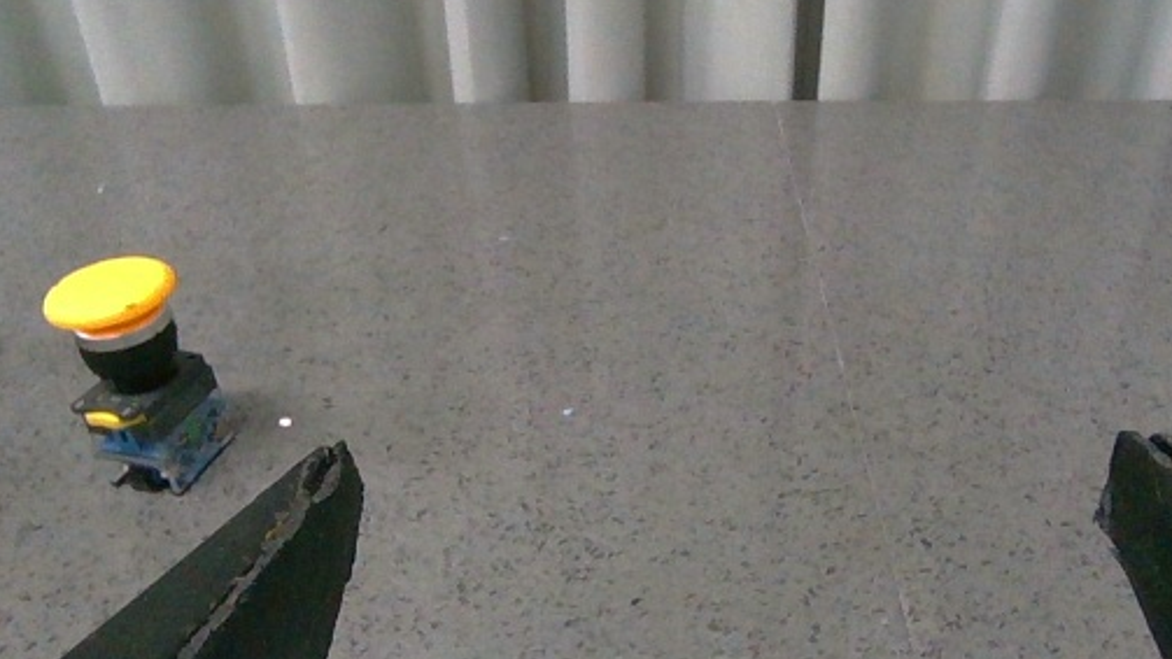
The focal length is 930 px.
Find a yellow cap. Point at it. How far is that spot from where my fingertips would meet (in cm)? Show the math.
Where the fingertips would meet: pixel (702, 468), depth ≈ 10.0 cm
Yellow cap: pixel (108, 296), depth ≈ 28.9 cm
Ahead = object depth − fingertip depth = 28.9 − 10.0 = 18.9 cm
Right of the fingertips ≈ -17.2 cm
Down from the fingertips ≈ -1.1 cm
Total distance = √(ahead² + right² + down²) = √(18.9² + (-17.2)² + (-1.1)²) = 25.6 cm
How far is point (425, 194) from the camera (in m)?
0.528
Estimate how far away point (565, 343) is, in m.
0.396
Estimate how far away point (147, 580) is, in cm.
28.8
